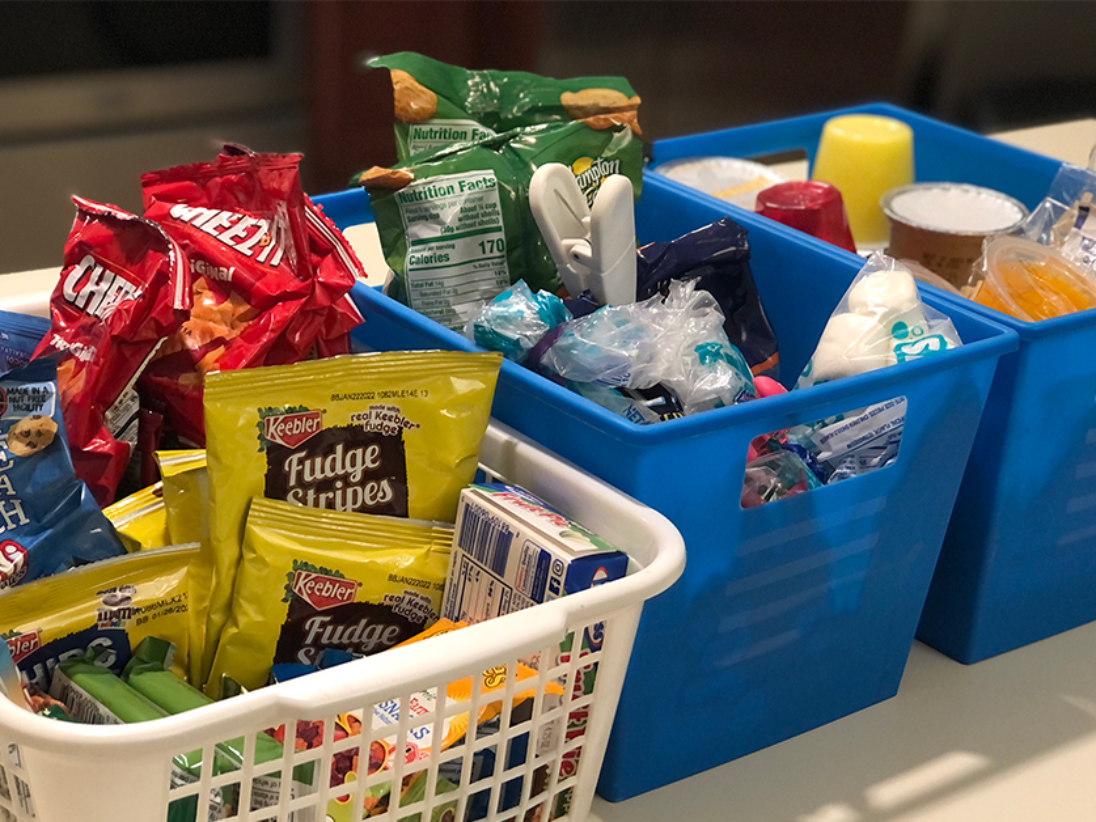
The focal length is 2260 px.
**Question:** How far does the red cheez-it bag at column 109, row 333 lie from the point of view of this shot? Tell me briefly.
**Answer:** The red cheez-it bag at column 109, row 333 sits 98.8 cm from the camera.

**Question:** Say the depth of the yellow snack package at column 342, row 443. Tell me briefly.
**Answer:** The yellow snack package at column 342, row 443 lies at roughly 95.9 cm from the camera.

